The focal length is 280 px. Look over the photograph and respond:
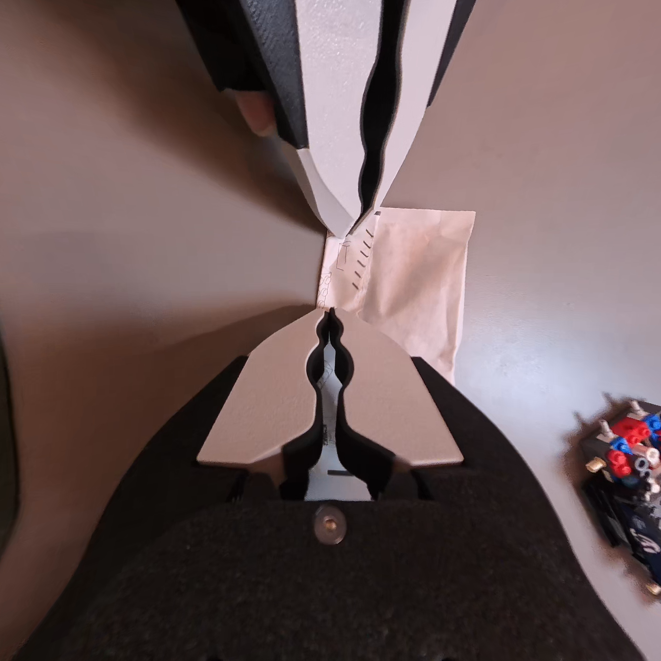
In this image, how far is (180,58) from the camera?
130mm

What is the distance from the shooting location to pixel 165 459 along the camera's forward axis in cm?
6.4

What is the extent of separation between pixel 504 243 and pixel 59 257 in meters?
0.227

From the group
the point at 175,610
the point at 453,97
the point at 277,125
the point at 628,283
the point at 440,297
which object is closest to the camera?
the point at 175,610

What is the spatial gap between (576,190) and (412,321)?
5.31 inches

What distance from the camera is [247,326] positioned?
14.2cm

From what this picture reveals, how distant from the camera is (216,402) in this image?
0.259 ft

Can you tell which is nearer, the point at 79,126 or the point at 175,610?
the point at 175,610

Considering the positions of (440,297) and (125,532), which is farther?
(440,297)

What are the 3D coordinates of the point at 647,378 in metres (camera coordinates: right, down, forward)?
(0.200, 0.030, 0.176)

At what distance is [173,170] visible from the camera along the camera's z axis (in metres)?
0.133

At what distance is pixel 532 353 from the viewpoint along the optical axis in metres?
0.164

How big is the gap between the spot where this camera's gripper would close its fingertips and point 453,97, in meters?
0.133

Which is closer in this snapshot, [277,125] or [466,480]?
[466,480]

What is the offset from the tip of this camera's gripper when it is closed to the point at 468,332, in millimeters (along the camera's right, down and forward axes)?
(79, 9, 14)

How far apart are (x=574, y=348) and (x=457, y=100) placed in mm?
157

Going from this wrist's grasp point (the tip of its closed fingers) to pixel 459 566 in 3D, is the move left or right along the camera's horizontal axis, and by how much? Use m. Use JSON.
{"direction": "right", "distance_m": 0.021}

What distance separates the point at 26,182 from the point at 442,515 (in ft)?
0.661

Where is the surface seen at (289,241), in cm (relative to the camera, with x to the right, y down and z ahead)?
(-2.1, -4.6, 14.2)

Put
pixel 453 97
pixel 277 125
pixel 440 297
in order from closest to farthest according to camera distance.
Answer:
pixel 277 125, pixel 440 297, pixel 453 97

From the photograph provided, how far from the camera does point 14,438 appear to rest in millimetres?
131

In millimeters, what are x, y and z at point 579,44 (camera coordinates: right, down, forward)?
(138, -159, 154)

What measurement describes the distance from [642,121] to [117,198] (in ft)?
0.956

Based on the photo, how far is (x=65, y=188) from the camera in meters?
0.127

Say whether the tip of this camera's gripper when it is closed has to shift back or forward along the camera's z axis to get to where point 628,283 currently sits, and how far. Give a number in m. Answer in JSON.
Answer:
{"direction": "forward", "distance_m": 0.025}

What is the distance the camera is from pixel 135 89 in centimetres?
12.9
